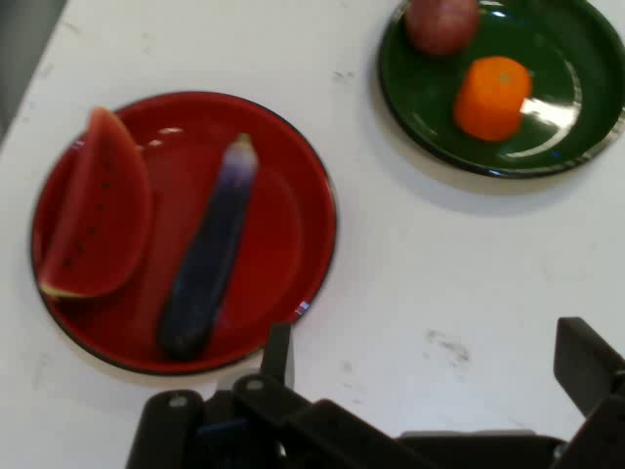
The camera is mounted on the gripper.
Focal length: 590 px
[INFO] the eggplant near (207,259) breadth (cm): 3.6
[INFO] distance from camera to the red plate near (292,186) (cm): 50.5
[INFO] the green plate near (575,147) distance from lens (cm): 50.5
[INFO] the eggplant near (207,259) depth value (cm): 44.9
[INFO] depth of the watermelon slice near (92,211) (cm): 43.5
